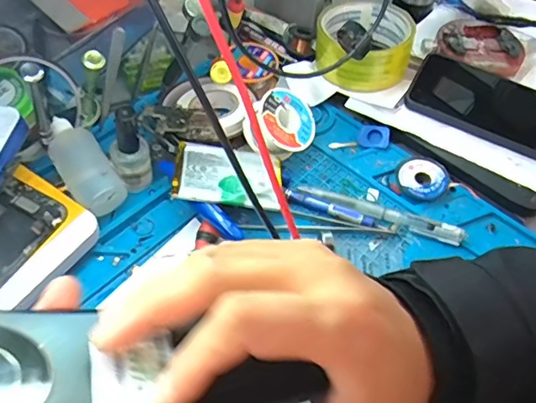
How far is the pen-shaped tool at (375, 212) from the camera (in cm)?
40.4
